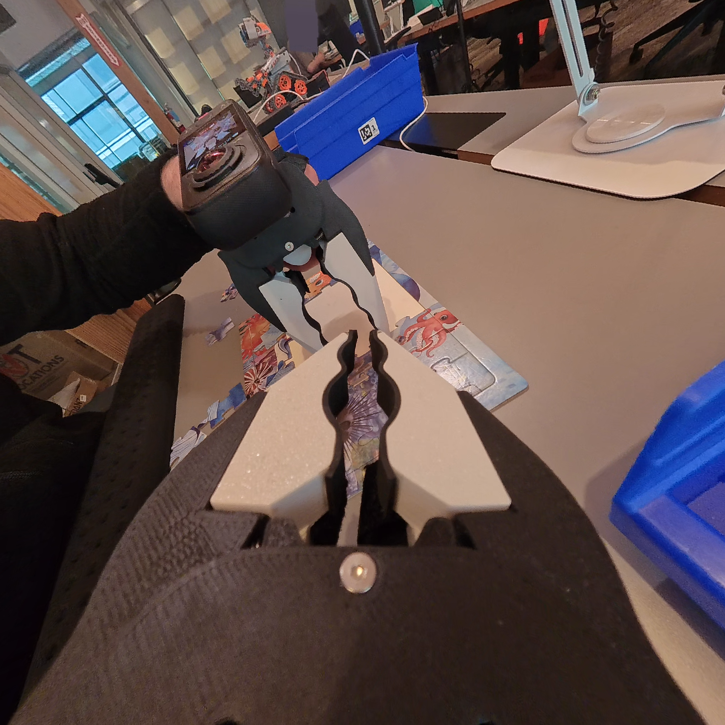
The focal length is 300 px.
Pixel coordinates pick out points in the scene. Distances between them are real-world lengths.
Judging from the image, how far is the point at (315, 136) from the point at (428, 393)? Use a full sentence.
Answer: The vector from the point at (315, 136) to the point at (428, 393) has a length of 667 mm.
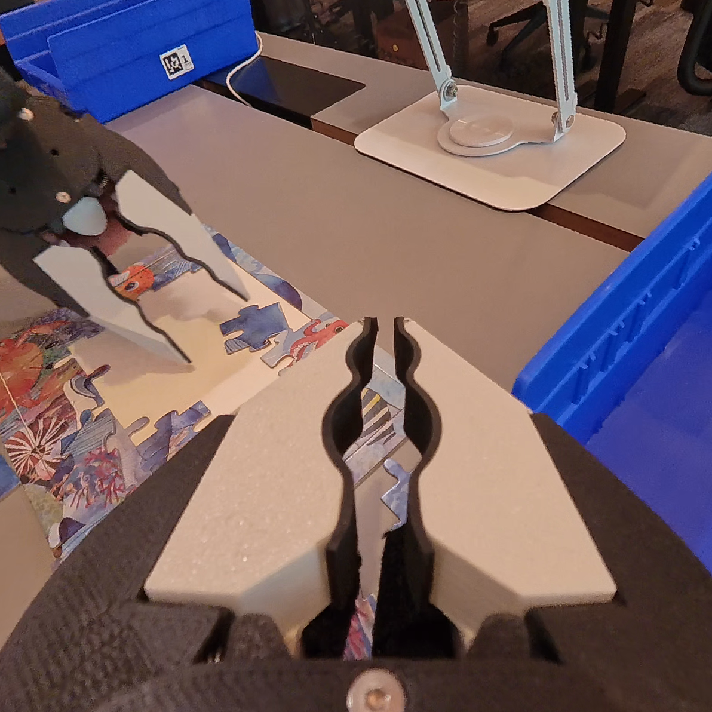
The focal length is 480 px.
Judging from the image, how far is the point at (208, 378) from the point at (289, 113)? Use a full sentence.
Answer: The vector from the point at (208, 378) to the point at (289, 113) has a length of 416 mm.
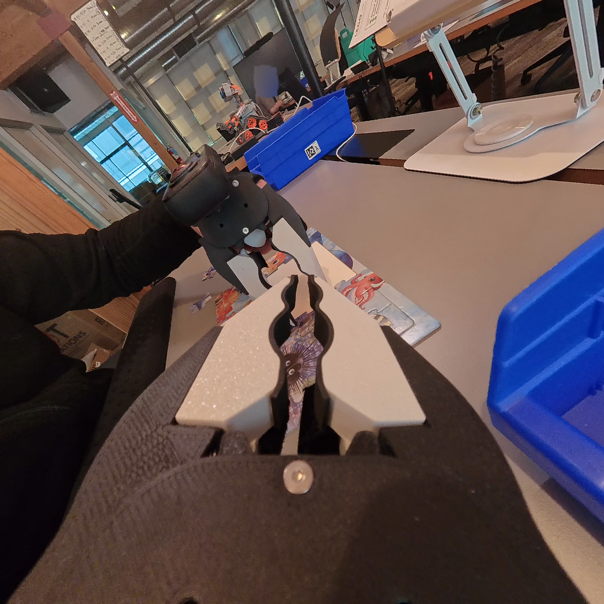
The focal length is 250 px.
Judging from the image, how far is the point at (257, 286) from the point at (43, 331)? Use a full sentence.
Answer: The vector from the point at (257, 286) to the point at (43, 331) has a length of 3107 mm.
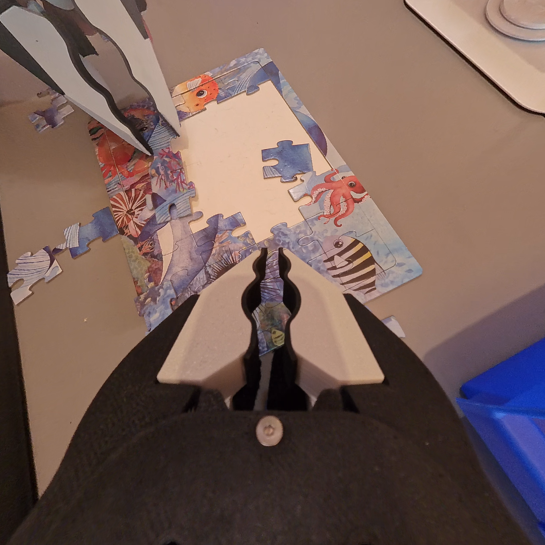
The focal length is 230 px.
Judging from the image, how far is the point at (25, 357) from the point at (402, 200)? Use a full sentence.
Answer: The vector from the point at (25, 357) to the point at (402, 200) has a length of 341 mm.
